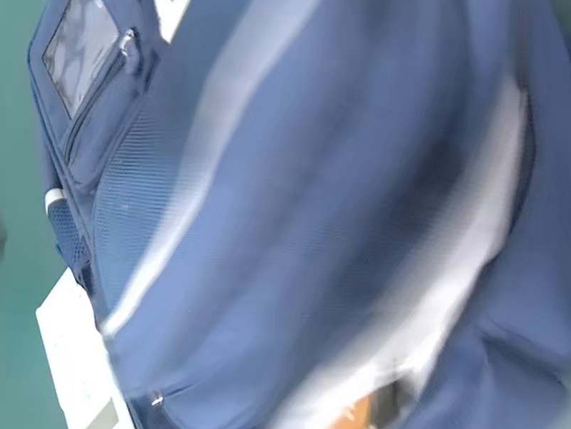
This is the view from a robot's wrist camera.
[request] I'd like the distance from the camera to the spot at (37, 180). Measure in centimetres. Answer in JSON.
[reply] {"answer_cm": 51.8}
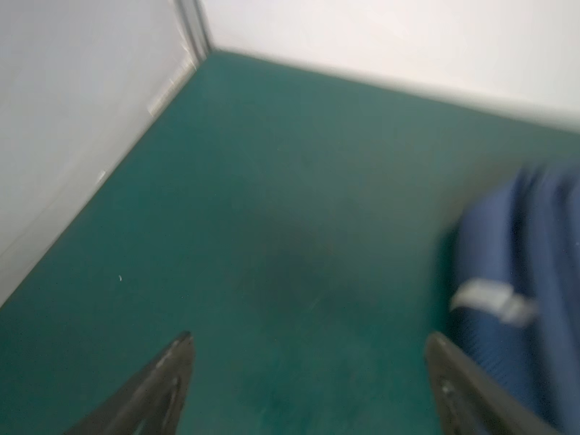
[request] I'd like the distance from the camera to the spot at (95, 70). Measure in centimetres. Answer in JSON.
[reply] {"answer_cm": 26.8}
